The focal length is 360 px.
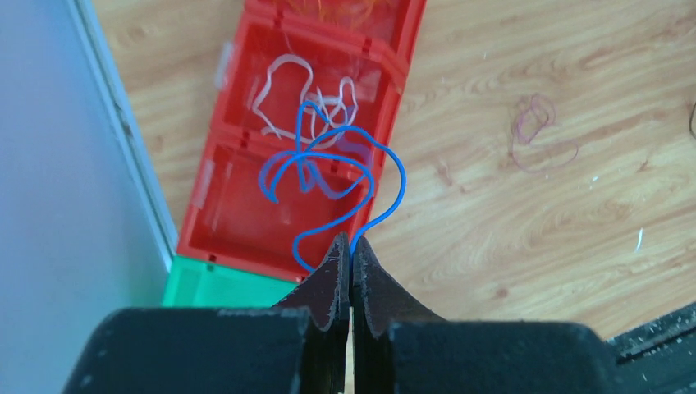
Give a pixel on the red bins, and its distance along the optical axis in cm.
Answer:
(226, 222), 41.0 cm

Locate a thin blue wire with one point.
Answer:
(401, 174)

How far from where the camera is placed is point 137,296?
0.36 m

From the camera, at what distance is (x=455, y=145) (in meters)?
0.45

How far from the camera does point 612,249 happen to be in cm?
47.3

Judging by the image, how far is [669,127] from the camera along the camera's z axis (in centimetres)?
48.2

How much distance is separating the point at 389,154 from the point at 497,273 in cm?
20.7

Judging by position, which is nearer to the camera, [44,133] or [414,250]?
[44,133]

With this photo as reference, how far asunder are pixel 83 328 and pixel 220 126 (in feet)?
0.65

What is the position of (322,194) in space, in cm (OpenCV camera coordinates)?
(-3.8, -0.6, 42.2)

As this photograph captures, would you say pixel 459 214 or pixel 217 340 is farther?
pixel 459 214

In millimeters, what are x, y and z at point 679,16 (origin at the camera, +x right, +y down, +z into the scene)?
(445, -251, 482)

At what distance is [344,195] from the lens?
0.42 m

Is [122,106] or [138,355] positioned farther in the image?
[122,106]

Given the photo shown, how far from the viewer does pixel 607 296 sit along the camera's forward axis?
0.47m

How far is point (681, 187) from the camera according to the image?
48.5 centimetres

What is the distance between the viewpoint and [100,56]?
416 millimetres

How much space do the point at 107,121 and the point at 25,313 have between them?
0.26 meters

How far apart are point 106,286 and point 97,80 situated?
253 mm
